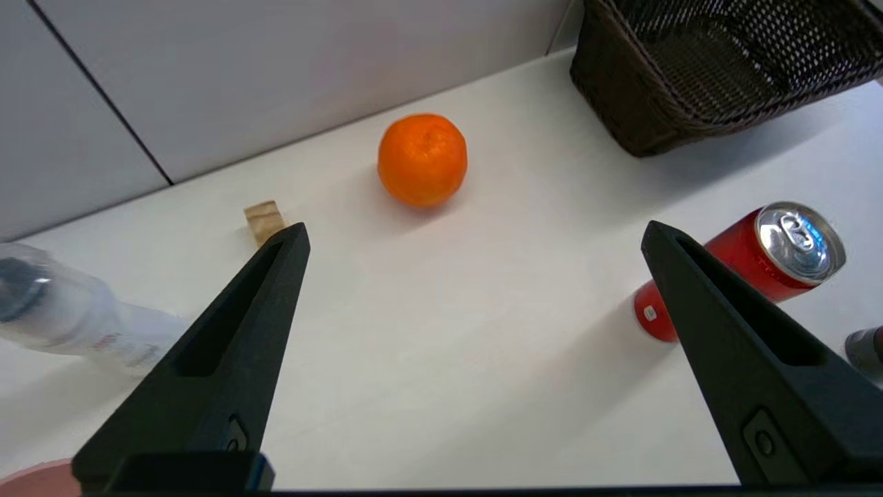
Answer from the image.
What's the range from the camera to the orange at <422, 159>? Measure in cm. 34.4
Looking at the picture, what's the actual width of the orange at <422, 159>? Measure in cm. 7.2
